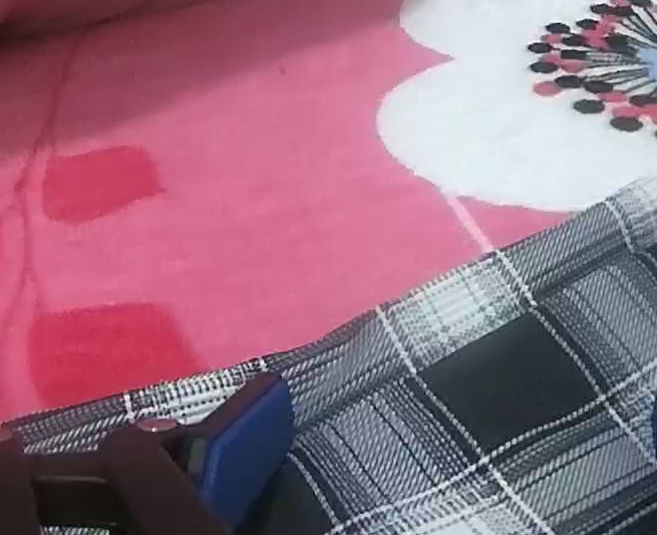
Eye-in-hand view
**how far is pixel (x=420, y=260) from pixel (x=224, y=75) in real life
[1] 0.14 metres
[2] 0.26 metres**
1

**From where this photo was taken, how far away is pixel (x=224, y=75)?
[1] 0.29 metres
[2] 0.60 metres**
1

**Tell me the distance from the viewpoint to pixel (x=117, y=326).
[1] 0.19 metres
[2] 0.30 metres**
1

